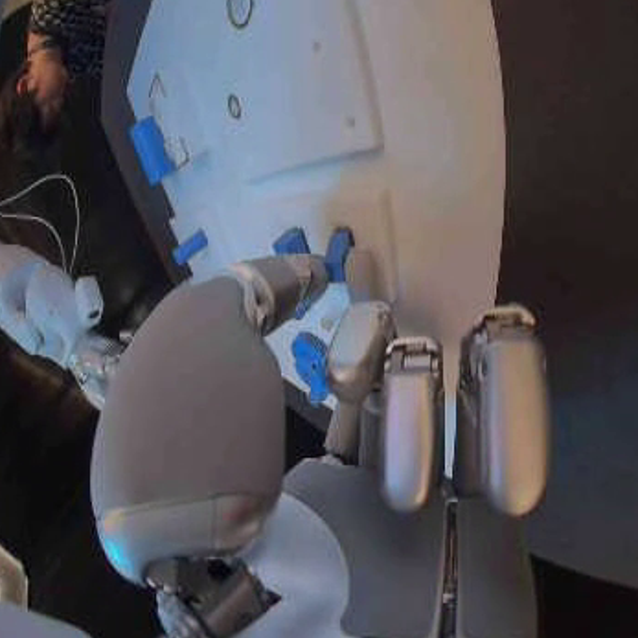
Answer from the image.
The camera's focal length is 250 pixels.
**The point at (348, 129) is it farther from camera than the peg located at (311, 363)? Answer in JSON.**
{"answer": false}

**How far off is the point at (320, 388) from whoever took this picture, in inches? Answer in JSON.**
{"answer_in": 9.2}

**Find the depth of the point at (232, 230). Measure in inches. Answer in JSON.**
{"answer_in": 8.4}

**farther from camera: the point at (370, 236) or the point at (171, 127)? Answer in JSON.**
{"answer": "point at (171, 127)"}

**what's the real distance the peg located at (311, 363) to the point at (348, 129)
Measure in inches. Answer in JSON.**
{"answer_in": 6.4}

